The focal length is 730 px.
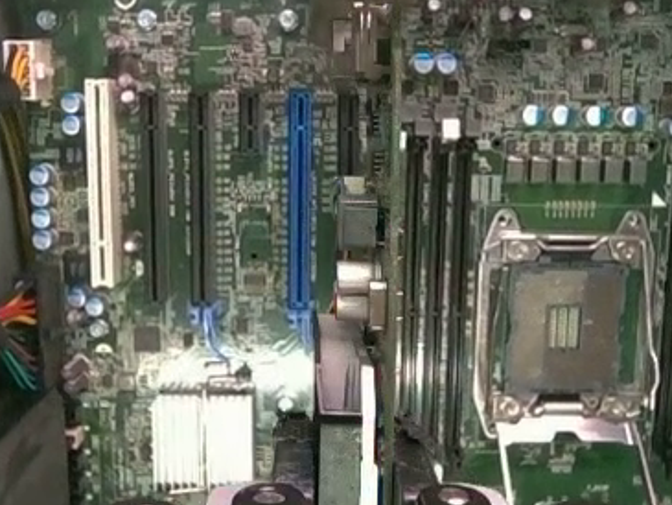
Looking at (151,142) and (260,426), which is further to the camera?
(260,426)

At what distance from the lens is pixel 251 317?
317 millimetres

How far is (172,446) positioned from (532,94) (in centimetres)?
21.8

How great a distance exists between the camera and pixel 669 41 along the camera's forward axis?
30.1 cm

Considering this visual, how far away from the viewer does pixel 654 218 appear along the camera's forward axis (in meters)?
0.315

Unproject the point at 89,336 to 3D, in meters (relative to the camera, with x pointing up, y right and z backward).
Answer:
(-0.037, -0.108, -0.316)

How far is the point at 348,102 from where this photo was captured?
296 mm

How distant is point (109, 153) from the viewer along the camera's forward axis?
29.0cm

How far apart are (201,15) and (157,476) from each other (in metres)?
0.201

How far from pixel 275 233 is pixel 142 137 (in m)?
0.068

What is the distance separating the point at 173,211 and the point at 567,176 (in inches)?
6.56

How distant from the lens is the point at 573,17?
0.298 meters

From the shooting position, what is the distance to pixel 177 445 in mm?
323

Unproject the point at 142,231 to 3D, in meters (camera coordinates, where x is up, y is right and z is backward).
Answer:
(0.009, -0.083, -0.307)

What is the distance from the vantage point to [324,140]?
30.3 centimetres

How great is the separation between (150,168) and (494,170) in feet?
0.475

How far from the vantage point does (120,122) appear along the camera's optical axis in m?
0.298

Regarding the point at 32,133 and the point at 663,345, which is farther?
the point at 663,345

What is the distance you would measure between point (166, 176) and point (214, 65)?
5.1 cm

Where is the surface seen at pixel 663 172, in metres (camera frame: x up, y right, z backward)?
(0.034, 0.140, -0.311)
